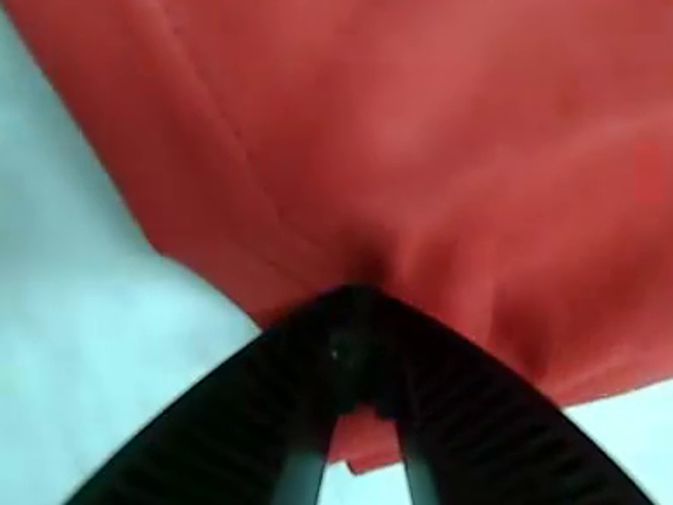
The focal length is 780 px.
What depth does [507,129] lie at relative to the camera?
4.64 inches

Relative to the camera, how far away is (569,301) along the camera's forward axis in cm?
12.6

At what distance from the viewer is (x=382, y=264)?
125 millimetres

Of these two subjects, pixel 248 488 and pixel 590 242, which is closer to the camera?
pixel 248 488

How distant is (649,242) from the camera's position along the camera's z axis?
0.12m

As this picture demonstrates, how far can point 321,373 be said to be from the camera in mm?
112

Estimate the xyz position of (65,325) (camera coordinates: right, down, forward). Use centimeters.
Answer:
(-4.4, 1.2, 13.6)

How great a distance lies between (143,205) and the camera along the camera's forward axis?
0.12m

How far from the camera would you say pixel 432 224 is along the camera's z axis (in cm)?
12.3

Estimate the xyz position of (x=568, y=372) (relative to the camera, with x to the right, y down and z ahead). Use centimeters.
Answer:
(3.8, 2.0, 12.8)

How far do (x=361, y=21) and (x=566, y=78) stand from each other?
0.03 metres

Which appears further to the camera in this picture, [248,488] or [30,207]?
[30,207]

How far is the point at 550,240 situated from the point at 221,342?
58mm

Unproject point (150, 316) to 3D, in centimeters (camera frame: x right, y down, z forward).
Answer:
(-3.1, 1.0, 13.4)

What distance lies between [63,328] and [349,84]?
64mm

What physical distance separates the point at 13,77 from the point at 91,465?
0.07 meters

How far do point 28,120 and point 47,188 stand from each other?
1.1cm

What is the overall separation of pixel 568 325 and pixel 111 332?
0.07 meters

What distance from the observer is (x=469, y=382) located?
107 mm

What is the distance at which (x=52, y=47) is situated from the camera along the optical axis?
0.372 ft

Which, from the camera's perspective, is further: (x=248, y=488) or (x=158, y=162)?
(x=158, y=162)
